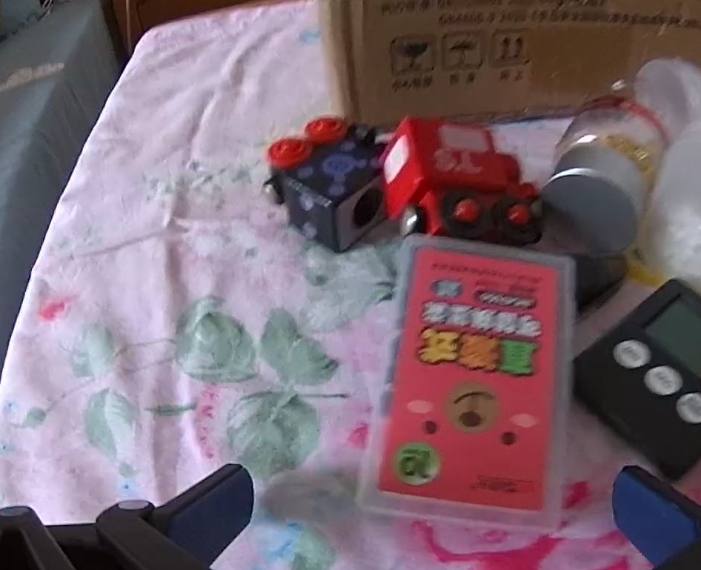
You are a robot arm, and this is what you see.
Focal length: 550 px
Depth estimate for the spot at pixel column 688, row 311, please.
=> 6.7 inches
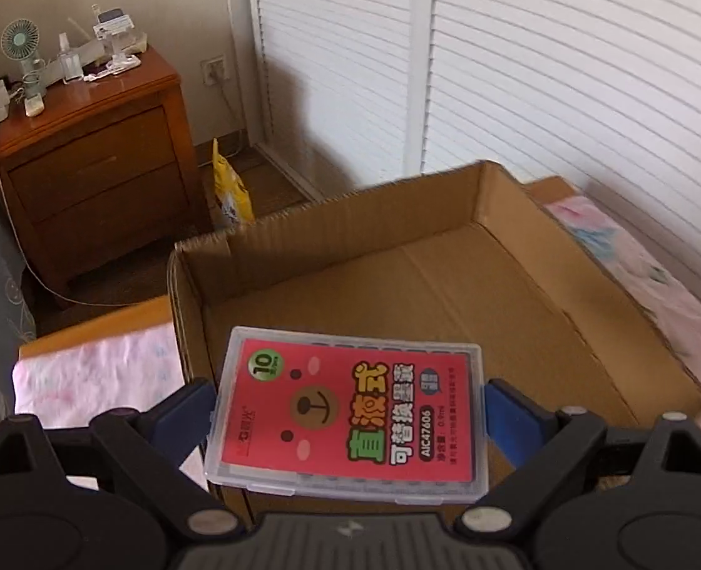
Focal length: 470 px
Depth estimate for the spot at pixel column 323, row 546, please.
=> 2.2 inches
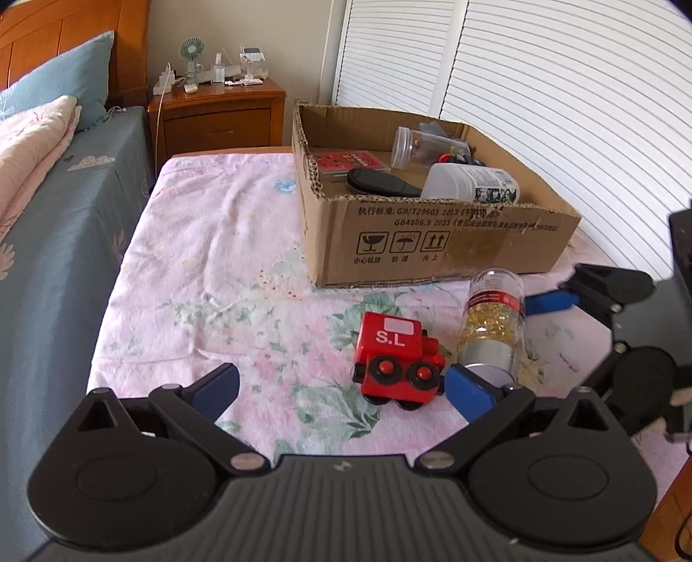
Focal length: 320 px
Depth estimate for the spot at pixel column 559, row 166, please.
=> 18.9 inches
